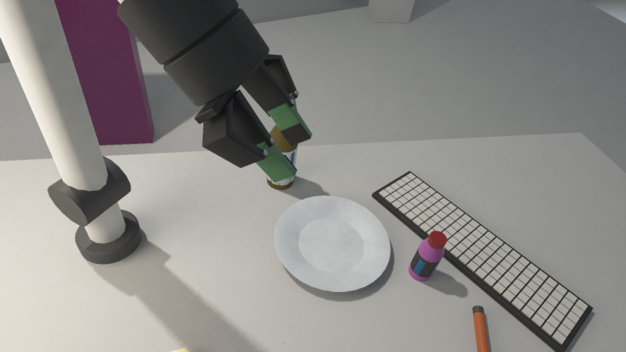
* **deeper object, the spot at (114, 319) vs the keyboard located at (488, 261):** the keyboard located at (488, 261)
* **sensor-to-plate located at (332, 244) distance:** 74.8 cm
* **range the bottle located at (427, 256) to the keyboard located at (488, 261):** 16.3 cm
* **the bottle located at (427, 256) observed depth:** 66.6 cm
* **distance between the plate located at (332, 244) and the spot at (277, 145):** 21.8 cm
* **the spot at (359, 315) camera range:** 65.4 cm
